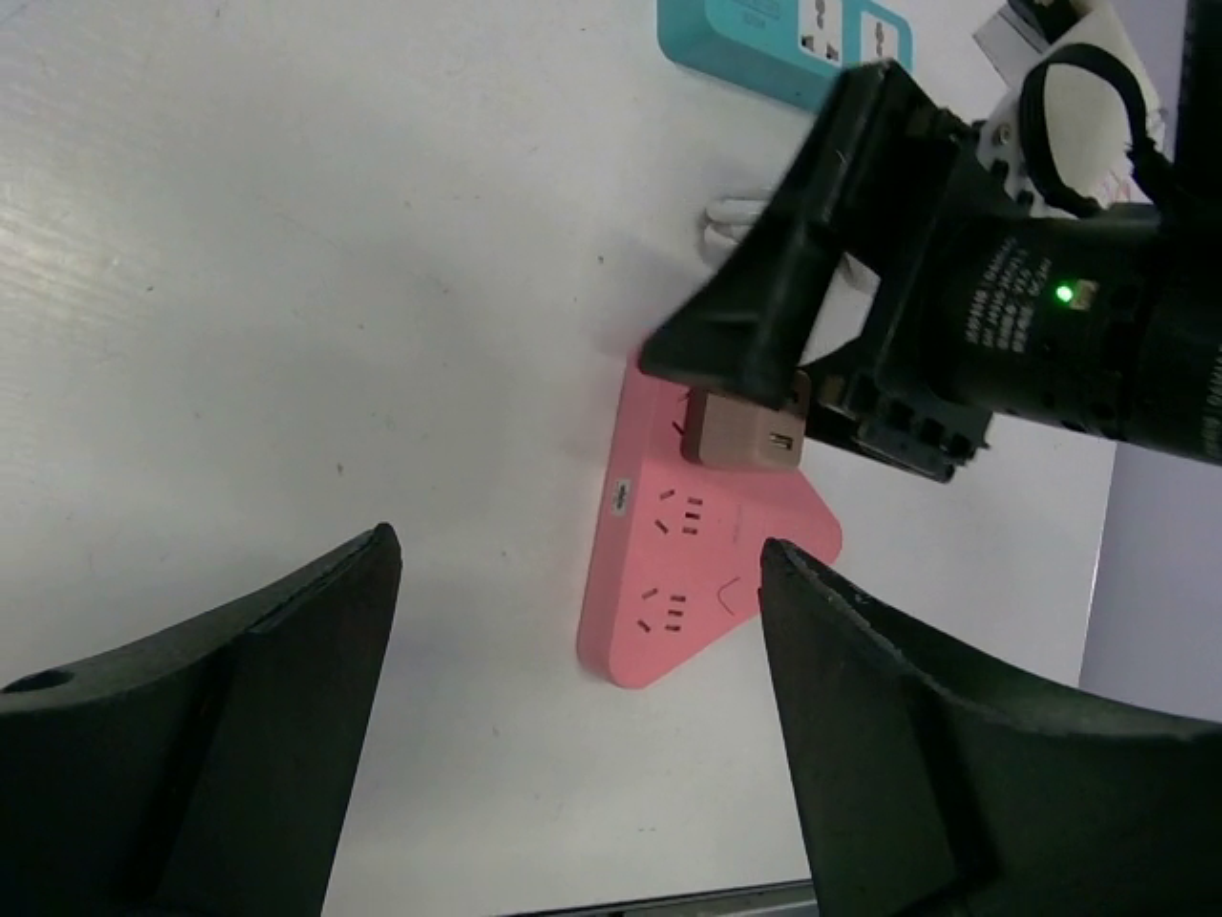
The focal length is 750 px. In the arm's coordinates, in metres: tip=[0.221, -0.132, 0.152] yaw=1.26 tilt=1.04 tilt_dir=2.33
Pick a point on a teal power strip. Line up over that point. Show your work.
Teal power strip: pixel (783, 48)
Spot straight below the gripper: (332, 502)
Offset right in the picture ≈ 0.190 m
Offset up in the picture ≈ 0.205 m
Picture right, in the arm's axes = (cos(yaw), sin(yaw)) = (cos(1.26), sin(1.26)) = (0.306, 0.952)
Picture up, in the arm's axes = (-sin(yaw), cos(yaw)) = (-0.952, 0.306)
Move = offset right × picture right + offset up × picture up = 0.190 × (0.306, 0.952) + 0.205 × (-0.952, 0.306) = (-0.137, 0.244) m
New position = tip + move = (0.221, -0.132) + (-0.137, 0.244) = (0.084, 0.112) m
Length of the move = √((-0.137)² + 0.244²) = 0.280 m
Lined up to begin with (within 0.02 m)? 0.280 ≥ 0.02, so no
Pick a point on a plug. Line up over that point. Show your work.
Plug: pixel (732, 434)
Spot straight below the gripper: (332, 502)
Offset right in the picture ≈ 0.131 m
Offset up in the picture ≈ 0.025 m
Picture right, in the arm's axes = (cos(yaw), sin(yaw)) = (cos(1.26), sin(1.26)) = (0.306, 0.952)
Picture up, in the arm's axes = (-sin(yaw), cos(yaw)) = (-0.952, 0.306)
Move = offset right × picture right + offset up × picture up = 0.131 × (0.306, 0.952) + 0.025 × (-0.952, 0.306) = (0.016, 0.132) m
New position = tip + move = (0.221, -0.132) + (0.016, 0.132) = (0.237, 0.000) m
Length of the move = √(0.016² + 0.132²) = 0.133 m
Lined up to begin with (within 0.02 m)? 0.133 ≥ 0.02, so no
